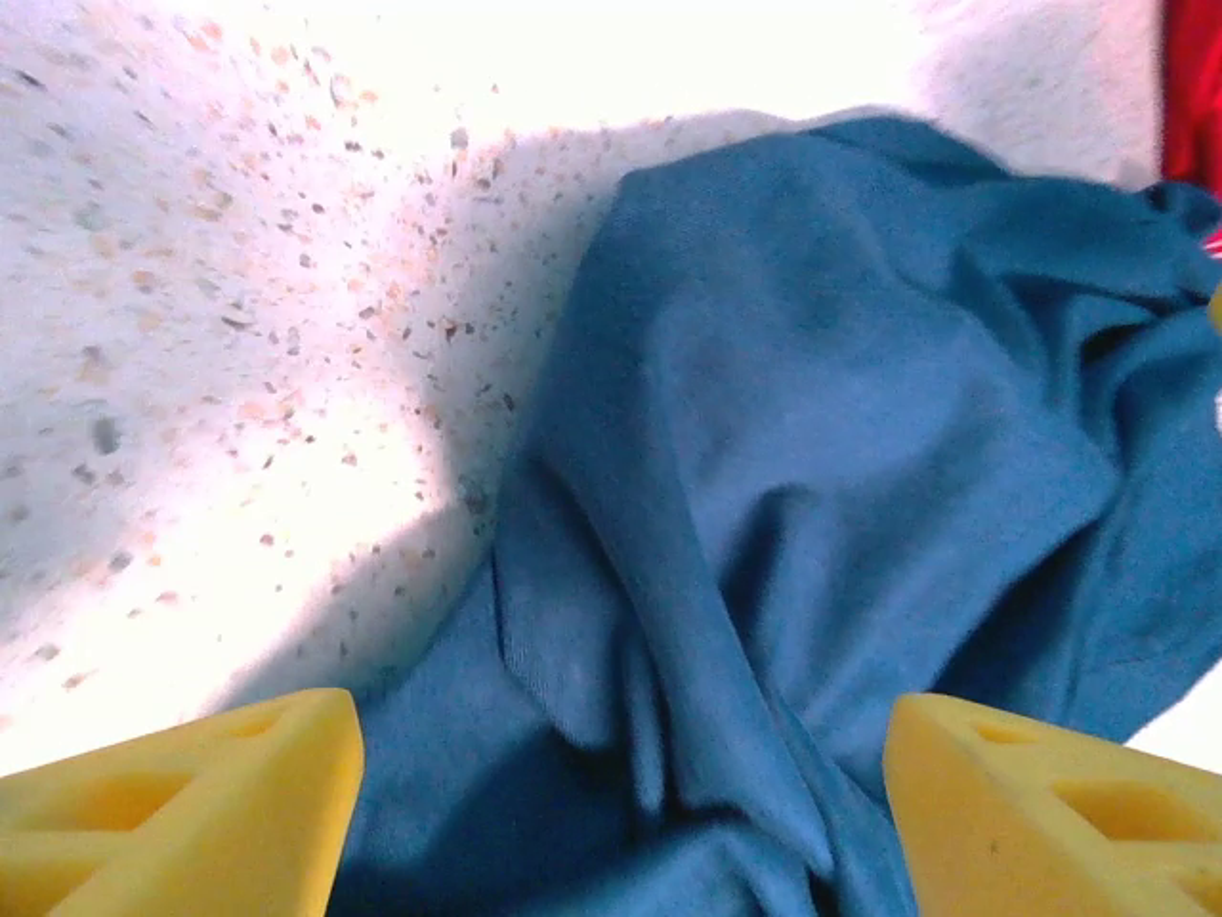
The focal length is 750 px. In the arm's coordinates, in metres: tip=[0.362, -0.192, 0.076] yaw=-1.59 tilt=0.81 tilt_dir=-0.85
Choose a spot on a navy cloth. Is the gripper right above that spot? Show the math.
Navy cloth: at (871, 440)
Going straight down, the gripper lands at: (448, 655)
Gap right in the image ≈ 0.084 m
Gap up in the image ≈ 0.041 m
Image right, in the arm's axes = (cos(yaw), sin(yaw)) = (cos(-1.59), sin(-1.59)) = (-0.019, -1.000)
Image up, in the arm's axes = (-sin(yaw), cos(yaw)) = (1.000, -0.019)
Move = gap right × image right + gap up × image up = 0.084 × (-0.019, -1.000) + 0.041 × (1.000, -0.019) = (0.039, -0.085) m
Target = tip + move = (0.362, -0.192) + (0.039, -0.085) = (0.401, -0.277) m
Distance to move = √(0.039² + (-0.085)²) = 0.094 m
Lined up (within 0.02 m)? 0.094 ≥ 0.02, so no
